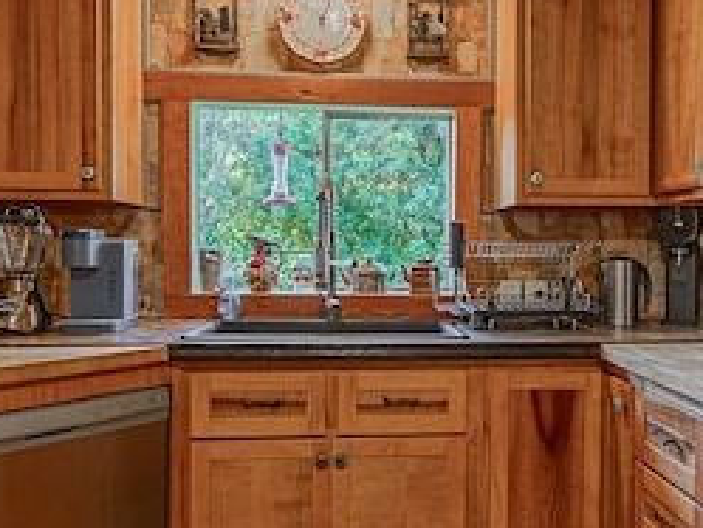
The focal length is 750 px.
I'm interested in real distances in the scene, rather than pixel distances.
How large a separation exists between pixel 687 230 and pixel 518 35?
0.91 meters

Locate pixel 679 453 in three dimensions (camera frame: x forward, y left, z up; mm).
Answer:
(1632, -746, -426)

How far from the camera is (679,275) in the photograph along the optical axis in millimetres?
2559

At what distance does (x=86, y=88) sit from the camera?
2.41m

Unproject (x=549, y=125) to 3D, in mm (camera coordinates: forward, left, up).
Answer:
(2427, -666, 460)

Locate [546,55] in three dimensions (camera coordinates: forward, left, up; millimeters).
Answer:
(2416, -654, 691)

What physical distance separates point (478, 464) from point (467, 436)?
0.09 meters

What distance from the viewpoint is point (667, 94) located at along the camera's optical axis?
2.31m

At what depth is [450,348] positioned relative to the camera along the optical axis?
2116mm

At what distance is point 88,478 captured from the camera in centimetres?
197

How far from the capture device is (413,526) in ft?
7.07

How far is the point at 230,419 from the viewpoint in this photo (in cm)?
216

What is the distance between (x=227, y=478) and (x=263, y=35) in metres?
1.56

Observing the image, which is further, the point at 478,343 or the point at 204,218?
the point at 204,218

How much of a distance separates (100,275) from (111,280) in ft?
0.12

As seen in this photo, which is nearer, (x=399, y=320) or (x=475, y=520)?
(x=475, y=520)

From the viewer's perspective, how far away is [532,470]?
6.98 ft

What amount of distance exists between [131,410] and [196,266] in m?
0.86

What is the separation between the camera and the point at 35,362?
1870 millimetres

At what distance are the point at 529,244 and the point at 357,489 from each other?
1.15 meters
